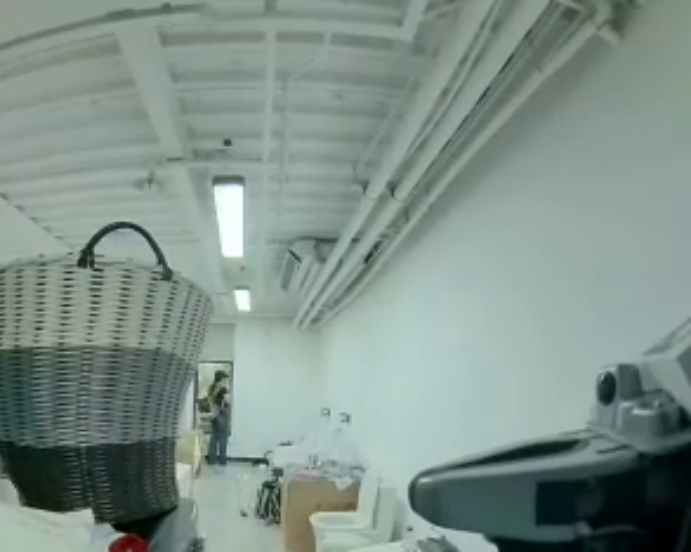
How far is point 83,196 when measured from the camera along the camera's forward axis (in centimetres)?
250.8

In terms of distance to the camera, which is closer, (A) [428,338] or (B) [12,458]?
(B) [12,458]

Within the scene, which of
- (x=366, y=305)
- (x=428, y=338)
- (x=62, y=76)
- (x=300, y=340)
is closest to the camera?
(x=62, y=76)

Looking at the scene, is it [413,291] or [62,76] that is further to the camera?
[413,291]

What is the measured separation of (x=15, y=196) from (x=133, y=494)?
3189 mm

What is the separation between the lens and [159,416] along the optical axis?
0.482m

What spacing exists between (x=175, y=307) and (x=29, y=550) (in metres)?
0.407

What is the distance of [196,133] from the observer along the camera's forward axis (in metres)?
2.123

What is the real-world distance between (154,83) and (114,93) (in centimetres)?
40.1

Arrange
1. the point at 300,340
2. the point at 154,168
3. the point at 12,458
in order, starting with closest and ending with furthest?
the point at 12,458, the point at 154,168, the point at 300,340

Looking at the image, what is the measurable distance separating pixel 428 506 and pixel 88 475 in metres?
0.483

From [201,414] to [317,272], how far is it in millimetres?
2198

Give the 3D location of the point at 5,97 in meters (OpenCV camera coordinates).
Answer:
(-1.704, -1.165, 1.387)

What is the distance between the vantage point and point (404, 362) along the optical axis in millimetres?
2816

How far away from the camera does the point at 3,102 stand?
141.0cm

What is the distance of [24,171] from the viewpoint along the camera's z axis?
1.992 meters

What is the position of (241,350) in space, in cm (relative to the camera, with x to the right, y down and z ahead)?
(-127.8, 91.1, 429.5)

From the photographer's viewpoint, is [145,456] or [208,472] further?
[208,472]

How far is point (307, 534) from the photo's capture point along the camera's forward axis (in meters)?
2.426

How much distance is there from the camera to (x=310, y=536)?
95.26 inches

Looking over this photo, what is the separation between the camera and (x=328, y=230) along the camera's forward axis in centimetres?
358.1

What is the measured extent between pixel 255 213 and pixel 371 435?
223.3cm

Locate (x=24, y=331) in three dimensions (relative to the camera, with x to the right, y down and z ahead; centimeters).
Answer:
(-42.9, 5.0, 35.2)
